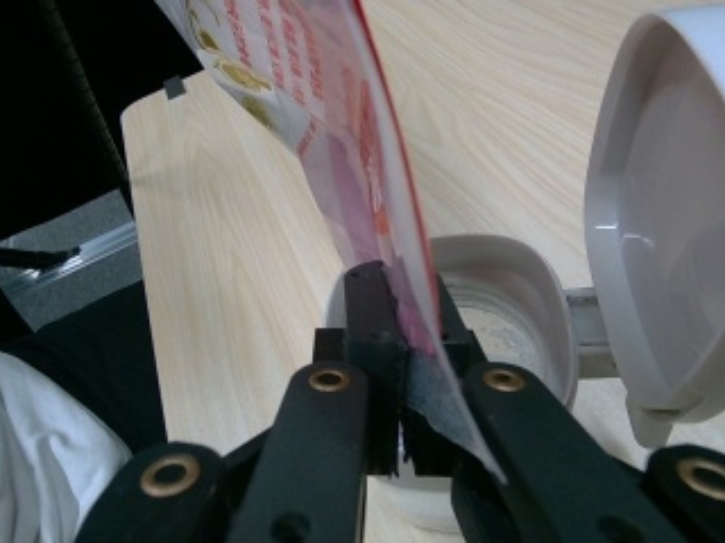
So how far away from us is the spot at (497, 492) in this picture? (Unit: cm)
approx. 6 cm

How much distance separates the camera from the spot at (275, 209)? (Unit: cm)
approx. 36 cm

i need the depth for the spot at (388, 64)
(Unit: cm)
approx. 45 cm

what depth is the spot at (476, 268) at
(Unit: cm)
approx. 17 cm

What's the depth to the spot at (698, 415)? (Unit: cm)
approx. 10 cm

